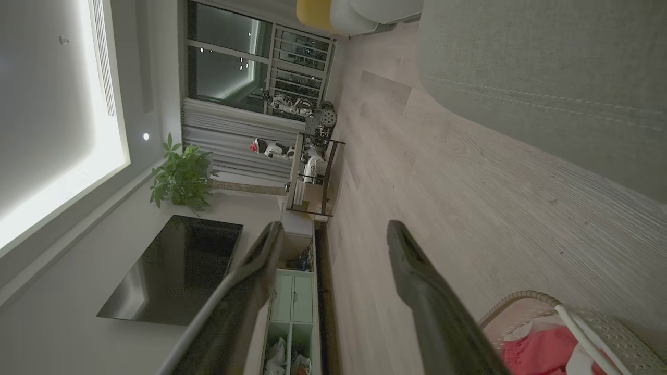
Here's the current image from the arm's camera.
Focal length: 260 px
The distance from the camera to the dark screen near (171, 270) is 2.07 m.
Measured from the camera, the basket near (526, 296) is 0.37 m away.
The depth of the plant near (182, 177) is 3.12 m.
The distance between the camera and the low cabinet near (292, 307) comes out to 1.76 m.
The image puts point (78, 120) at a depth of 2.58 m.
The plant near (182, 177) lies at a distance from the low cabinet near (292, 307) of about 2.26 m.
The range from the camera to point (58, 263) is 2.10 m.
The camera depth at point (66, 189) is 2.48 m.
